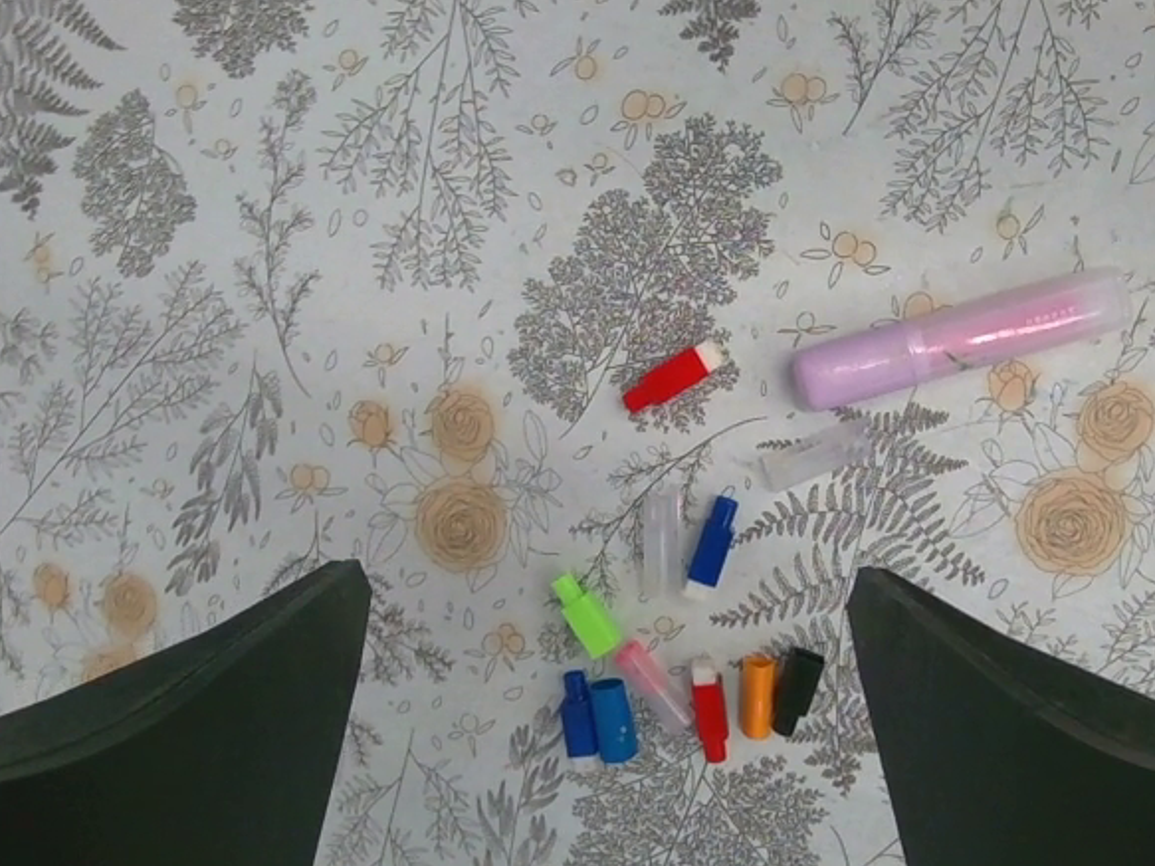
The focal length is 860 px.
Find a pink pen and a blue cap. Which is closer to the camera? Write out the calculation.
Pink pen: pixel (1037, 316), depth ≈ 29.5 cm
Blue cap: pixel (617, 730), depth ≈ 33.7 cm
Compare the depths: 29.5 < 33.7
Closer: pink pen
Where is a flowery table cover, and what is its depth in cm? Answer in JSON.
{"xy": [250, 254], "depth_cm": 35.2}
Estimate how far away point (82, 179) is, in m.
0.36
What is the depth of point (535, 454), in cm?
34.4
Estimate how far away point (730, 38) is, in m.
0.32
